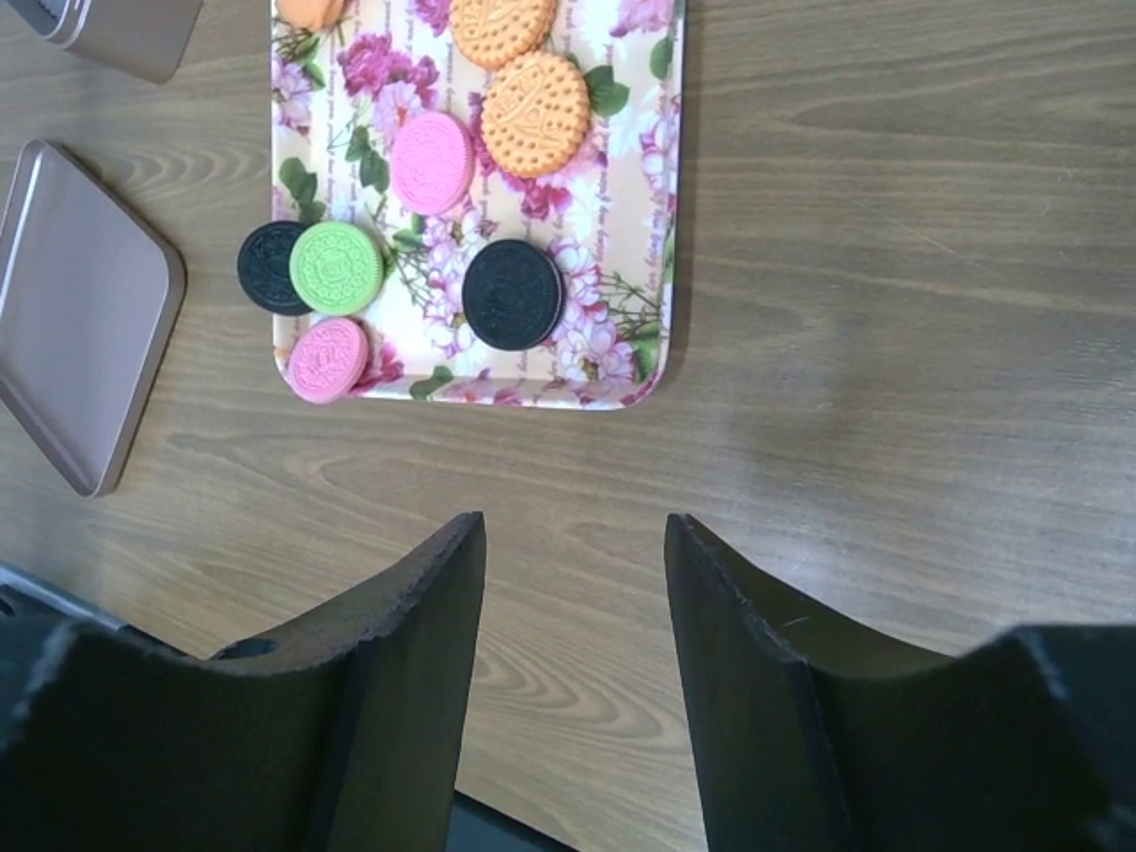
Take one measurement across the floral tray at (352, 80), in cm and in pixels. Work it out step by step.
Real size: about 14.6 cm
Edge pixels: (478, 68), (478, 402)
Apparent size = 402 - 68 = 334 px
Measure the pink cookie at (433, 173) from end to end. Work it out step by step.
Real size: about 4.4 cm
Edge pixels: (433, 114), (433, 213)
Apparent size = 213 - 114 = 99 px
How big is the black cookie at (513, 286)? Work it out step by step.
Real size: about 4.6 cm
Edge pixels: (513, 240), (513, 350)
Apparent size = 350 - 240 = 110 px
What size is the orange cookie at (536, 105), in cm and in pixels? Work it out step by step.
Real size: about 4.8 cm
Edge pixels: (536, 54), (536, 176)
Apparent size = 176 - 54 = 122 px
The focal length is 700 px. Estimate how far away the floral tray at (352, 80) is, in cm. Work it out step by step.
Distance = focal length * real size / apparent size = 700 * 14.6 / 334 = 30.6 cm
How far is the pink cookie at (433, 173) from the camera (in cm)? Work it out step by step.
Distance = focal length * real size / apparent size = 700 * 4.4 / 99 = 31.1 cm
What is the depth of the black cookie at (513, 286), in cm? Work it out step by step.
Distance = focal length * real size / apparent size = 700 * 4.6 / 110 = 29.3 cm
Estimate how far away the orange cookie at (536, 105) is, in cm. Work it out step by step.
Distance = focal length * real size / apparent size = 700 * 4.8 / 122 = 27.5 cm
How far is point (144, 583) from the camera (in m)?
0.455
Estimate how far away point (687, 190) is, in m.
0.269
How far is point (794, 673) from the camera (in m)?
0.065
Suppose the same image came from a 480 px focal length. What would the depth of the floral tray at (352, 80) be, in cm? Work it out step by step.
Distance = focal length * real size / apparent size = 480 * 14.6 / 334 = 21.0 cm
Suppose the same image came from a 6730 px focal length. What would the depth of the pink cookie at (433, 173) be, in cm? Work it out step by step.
Distance = focal length * real size / apparent size = 6730 * 4.4 / 99 = 299.1 cm
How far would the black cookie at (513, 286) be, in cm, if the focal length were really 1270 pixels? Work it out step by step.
Distance = focal length * real size / apparent size = 1270 * 4.6 / 110 = 53.1 cm
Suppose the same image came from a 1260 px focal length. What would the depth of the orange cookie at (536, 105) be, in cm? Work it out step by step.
Distance = focal length * real size / apparent size = 1260 * 4.8 / 122 = 49.6 cm
